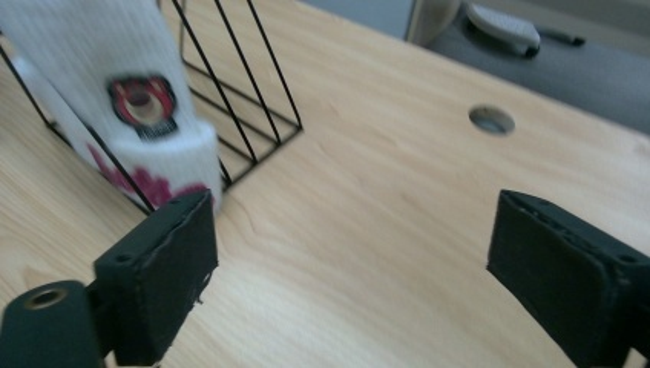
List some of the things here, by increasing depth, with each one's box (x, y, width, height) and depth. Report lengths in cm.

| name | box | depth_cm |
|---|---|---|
| white sock | [0, 0, 221, 209] | 18.7 |
| black wire basket | [0, 0, 302, 213] | 38.2 |
| gray office chair | [466, 5, 118, 53] | 154.3 |

